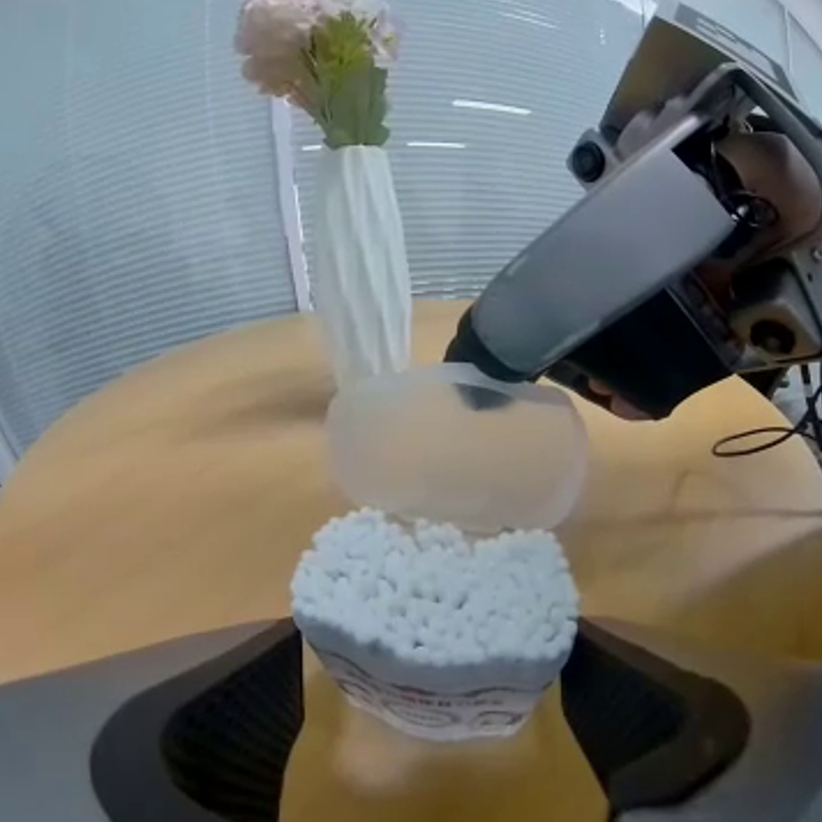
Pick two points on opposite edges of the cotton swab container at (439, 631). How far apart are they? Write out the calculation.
True size ≈ 5.9 cm
Opposite edges: (312, 543), (564, 559)
Apparent size = √((564 - 312)² + (559 - 543)²) = 253 px
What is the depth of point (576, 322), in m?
0.077
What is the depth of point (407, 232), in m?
0.822
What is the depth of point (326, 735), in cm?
10.2
